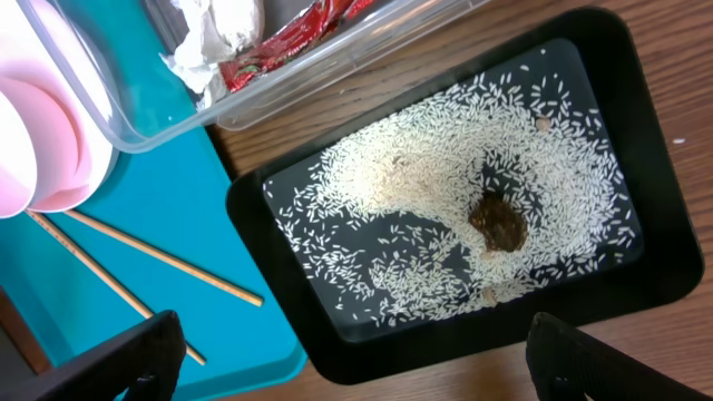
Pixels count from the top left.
the black tray seen at (635, 287) offset from gripper (L/R):
20 centimeters right
the black tray seen at (635, 287) axial distance ahead of gripper:
13 centimeters
